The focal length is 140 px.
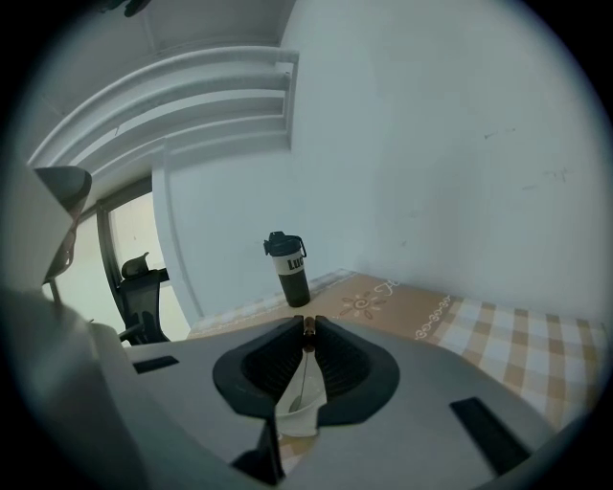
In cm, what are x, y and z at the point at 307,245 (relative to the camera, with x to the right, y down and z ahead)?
(0.3, 1.0, 115.8)

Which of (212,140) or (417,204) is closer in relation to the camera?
(417,204)

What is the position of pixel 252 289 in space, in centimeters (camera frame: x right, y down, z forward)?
(-39.8, 32.7, 97.9)

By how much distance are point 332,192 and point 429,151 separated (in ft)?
1.479

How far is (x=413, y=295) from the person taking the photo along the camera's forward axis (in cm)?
30.6

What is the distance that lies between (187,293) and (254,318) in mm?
792

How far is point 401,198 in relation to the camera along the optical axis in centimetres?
34.6

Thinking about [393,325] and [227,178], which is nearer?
[393,325]

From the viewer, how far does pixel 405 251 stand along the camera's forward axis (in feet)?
1.248

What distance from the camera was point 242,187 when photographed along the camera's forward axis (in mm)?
935

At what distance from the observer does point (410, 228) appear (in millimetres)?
348

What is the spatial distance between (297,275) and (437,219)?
14.67 inches

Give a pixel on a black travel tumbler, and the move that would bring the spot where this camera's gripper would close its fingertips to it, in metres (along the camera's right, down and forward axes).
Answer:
[288,268], offset (-0.041, 0.008, 0.255)

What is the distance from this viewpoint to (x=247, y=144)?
0.923 meters

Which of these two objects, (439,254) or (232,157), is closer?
(439,254)

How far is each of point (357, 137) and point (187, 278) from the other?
1.232 meters

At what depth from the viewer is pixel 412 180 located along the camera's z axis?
300 mm

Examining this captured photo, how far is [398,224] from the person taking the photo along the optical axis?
0.380m

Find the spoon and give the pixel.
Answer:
[295,404]
